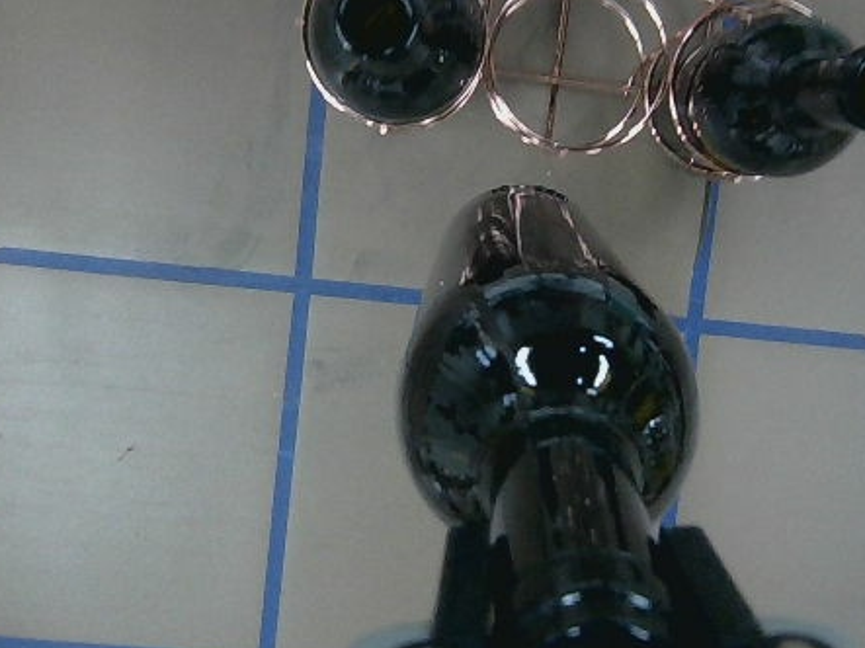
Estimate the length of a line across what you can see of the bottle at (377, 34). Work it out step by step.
Physical size ~ 7.3 cm
Opposite edges: (305, 41), (482, 24)
Apparent size = sqrt((482 - 305)**2 + (41 - 24)**2) = 178 px
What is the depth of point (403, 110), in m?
0.372
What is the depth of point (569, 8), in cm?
53.0
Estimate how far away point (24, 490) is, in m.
0.538
